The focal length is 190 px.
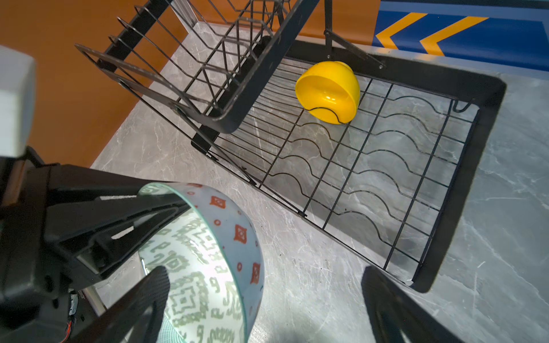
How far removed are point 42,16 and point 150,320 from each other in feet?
2.18

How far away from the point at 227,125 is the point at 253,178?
25.7 cm

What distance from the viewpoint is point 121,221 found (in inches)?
4.67

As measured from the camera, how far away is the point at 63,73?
470 millimetres

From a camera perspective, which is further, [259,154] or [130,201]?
[259,154]

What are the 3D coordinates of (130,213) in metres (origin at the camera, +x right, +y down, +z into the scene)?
(-0.085, 0.027, 0.119)

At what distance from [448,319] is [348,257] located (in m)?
0.13

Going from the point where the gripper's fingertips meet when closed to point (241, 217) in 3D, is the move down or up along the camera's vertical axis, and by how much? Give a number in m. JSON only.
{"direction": "up", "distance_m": 0.020}

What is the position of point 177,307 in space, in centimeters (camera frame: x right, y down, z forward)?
(-7.1, 10.4, 15.2)

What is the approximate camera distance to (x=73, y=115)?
50.9 cm

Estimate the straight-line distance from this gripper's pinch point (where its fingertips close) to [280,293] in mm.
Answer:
254

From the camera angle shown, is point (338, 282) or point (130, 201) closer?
point (130, 201)

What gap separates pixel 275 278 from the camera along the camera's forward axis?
0.32 meters

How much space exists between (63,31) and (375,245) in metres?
0.77

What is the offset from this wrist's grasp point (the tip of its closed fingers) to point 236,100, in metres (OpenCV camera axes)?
(-0.021, -0.092, 0.037)

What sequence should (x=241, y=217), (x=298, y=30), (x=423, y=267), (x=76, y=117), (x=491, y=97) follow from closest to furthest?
(x=241, y=217)
(x=298, y=30)
(x=423, y=267)
(x=491, y=97)
(x=76, y=117)

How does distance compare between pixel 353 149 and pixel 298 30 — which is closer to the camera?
pixel 298 30

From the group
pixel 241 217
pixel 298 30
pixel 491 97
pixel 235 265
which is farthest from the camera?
pixel 491 97

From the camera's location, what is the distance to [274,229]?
342 mm

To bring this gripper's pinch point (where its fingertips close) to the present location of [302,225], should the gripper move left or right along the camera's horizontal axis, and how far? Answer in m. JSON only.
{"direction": "right", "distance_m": 0.061}

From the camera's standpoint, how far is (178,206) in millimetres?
147

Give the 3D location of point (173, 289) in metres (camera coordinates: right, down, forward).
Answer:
(-0.077, 0.094, 0.157)

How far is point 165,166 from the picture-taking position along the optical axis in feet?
1.55

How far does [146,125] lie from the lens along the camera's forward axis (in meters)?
0.55

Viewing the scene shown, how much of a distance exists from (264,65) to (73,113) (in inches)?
24.89

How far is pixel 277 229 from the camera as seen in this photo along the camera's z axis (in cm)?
34.1

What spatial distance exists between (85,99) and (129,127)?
0.11 meters
